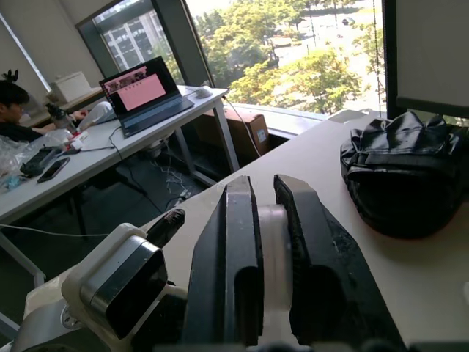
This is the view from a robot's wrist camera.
- breadth of the laptop: 24.6 cm
